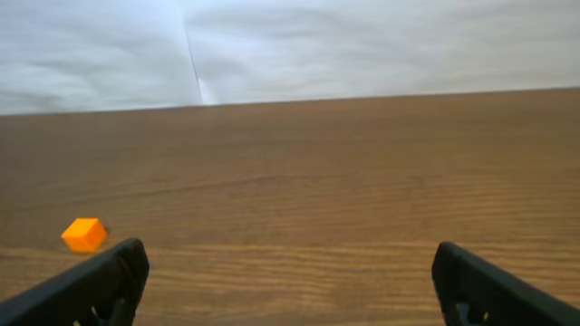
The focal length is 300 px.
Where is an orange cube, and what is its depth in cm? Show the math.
Location: (85, 233)
Opposite edges: (72, 222), (99, 248)
Size in pixels = √((99 − 72)² + (248 − 222)²) = 37 px
Physical size ≈ 4.2 cm
Depth = focal length × physical size / size in pixels = 300 × 4.2 / 37 = 34.1 cm
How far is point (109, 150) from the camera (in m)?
0.513
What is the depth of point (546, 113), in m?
0.510
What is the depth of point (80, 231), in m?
0.326
